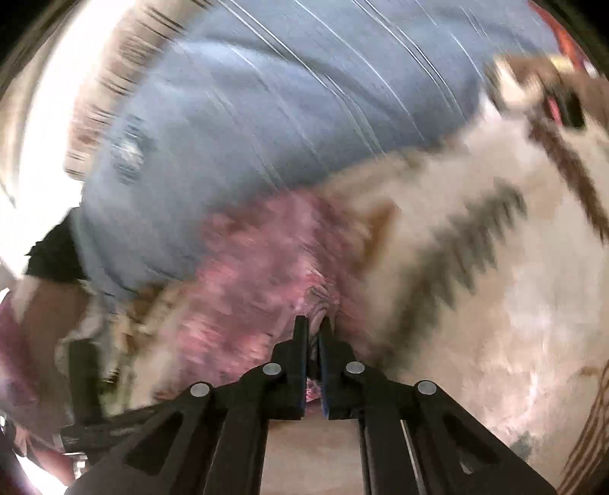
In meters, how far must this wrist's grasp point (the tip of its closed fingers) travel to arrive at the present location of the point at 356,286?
0.084

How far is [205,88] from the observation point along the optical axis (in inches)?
10.62

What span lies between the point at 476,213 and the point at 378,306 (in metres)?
0.122

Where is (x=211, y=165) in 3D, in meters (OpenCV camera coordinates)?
(-0.152, -0.152, 0.333)

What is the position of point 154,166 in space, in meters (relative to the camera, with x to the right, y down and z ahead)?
(-0.287, -0.177, 0.349)

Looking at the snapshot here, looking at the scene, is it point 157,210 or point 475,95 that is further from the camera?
point 157,210

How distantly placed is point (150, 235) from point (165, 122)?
0.241 m

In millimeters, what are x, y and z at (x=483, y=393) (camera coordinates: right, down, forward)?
(106, 79, 93)

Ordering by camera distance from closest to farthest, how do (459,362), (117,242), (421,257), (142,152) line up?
(459,362) → (421,257) → (142,152) → (117,242)

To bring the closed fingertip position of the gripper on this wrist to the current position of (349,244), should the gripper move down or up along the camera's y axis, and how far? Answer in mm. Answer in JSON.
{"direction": "up", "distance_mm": 52}

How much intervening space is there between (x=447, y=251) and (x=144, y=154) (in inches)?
19.81

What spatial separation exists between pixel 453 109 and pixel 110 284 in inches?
34.49

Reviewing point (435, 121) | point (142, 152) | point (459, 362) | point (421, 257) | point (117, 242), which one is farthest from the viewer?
point (117, 242)

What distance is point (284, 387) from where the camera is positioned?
0.074 metres

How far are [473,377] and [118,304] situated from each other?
31.09 inches

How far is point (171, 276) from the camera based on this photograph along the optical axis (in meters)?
0.473

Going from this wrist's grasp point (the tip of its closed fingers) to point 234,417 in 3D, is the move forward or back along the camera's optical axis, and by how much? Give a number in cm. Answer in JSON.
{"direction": "back", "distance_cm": 7.6}

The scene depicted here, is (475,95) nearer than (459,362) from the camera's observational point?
No

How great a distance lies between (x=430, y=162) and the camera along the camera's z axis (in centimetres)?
25.6

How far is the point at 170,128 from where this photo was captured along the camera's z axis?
0.311 metres

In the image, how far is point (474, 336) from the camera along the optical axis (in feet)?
0.378

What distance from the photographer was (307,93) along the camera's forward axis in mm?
256

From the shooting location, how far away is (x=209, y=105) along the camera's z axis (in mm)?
282

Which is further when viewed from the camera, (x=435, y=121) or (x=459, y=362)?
(x=435, y=121)

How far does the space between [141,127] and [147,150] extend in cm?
5.5

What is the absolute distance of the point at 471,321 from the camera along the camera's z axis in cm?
12.2

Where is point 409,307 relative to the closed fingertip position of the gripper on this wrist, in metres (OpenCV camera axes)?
(0.075, -0.001, 0.030)
